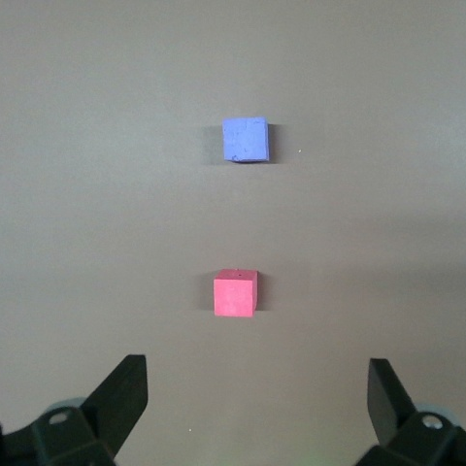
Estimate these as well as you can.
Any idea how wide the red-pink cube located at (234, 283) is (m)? 0.065 m.
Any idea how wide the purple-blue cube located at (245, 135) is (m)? 0.064 m.
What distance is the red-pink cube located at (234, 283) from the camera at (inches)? 22.7 in.
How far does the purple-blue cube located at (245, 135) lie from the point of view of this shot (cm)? 54.0 cm.
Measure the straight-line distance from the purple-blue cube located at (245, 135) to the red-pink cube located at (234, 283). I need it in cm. 22.1 cm.
